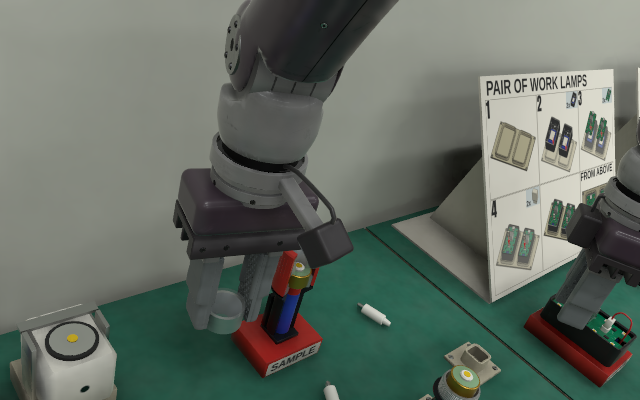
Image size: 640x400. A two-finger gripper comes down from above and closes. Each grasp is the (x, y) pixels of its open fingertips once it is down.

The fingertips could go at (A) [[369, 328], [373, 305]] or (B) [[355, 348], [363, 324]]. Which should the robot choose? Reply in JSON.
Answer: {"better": "A", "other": "misses"}

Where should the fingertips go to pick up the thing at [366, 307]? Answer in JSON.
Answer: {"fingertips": [[367, 327], [378, 308]]}

